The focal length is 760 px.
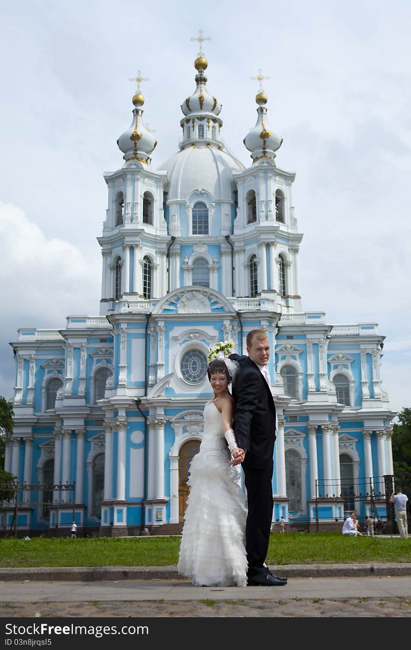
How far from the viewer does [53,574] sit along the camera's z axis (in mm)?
8742

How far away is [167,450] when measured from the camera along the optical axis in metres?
33.9

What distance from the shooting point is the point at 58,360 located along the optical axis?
4162 cm

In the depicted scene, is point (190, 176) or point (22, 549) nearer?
point (22, 549)

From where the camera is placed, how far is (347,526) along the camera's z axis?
83.4 feet

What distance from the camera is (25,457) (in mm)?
40688

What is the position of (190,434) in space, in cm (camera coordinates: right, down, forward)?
(-68, 486, 3394)

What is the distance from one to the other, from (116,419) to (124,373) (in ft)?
7.04

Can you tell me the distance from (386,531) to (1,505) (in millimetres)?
18227

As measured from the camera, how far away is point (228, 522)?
7.63 m

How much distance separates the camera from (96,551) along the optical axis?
558 inches

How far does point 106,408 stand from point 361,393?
14.0 meters

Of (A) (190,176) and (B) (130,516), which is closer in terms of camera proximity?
(B) (130,516)

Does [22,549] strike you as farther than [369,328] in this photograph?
No

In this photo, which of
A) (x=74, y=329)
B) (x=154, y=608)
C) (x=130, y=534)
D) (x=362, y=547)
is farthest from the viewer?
(x=74, y=329)

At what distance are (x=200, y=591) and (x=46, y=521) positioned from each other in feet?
110

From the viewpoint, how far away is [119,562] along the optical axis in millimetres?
10680

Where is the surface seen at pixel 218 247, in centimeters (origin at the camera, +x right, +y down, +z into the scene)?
(74, -432, 4253)

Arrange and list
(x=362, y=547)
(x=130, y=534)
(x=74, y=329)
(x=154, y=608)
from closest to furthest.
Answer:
(x=154, y=608), (x=362, y=547), (x=130, y=534), (x=74, y=329)

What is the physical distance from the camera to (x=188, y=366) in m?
35.1

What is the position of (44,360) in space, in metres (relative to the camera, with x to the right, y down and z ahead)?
(-8.85, 1.93, 41.75)

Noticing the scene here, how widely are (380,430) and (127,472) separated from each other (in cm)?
1391

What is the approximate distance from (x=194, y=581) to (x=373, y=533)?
23.0 metres
